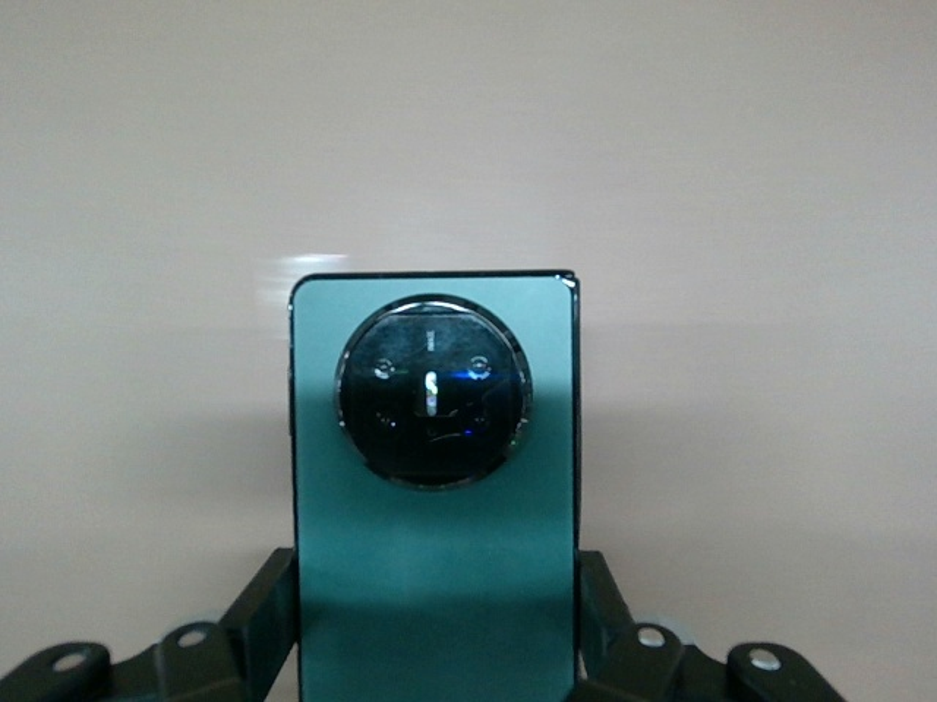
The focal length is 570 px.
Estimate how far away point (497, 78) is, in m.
0.206
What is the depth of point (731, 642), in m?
0.209
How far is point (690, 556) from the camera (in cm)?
20.8
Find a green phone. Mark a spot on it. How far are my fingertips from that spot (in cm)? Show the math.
Where the fingertips would meet: pixel (437, 571), depth ≈ 16.4 cm
Green phone: pixel (434, 380), depth ≈ 12.3 cm
Ahead = object depth - fingertip depth = 12.3 - 16.4 = -4.1 cm
Right of the fingertips ≈ 0.2 cm
Down from the fingertips ≈ -5.7 cm
Total distance = √(ahead² + right² + down²) = √((-4.1)² + 0.2² + (-5.7)²) = 7.0 cm
